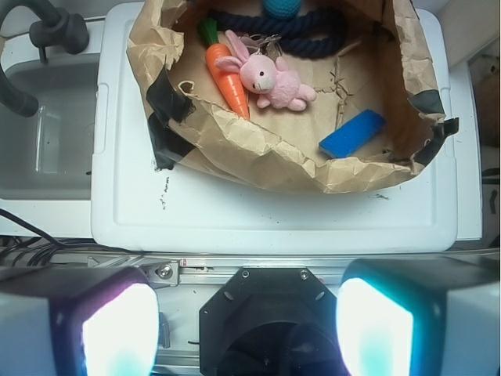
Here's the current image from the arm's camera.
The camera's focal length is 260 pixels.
Operator: In a selfie-style mirrored version of this photo, is the blue sponge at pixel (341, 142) on the left side?
Robot: yes
Operator: If each object's y is its pixel distance from the top edge of the image, which is farther from zero, the blue sponge or the pink plush bunny?
Robot: the blue sponge
Operator: If you crop this photo a little at a time from the top edge, which of the blue sponge or the pink plush bunny gets cut off first?
Robot: the pink plush bunny
Operator: If the camera rolled a full turn around its lens axis, which side of the image would the brown paper bag at pixel (381, 74) be on, left or right?
Robot: right
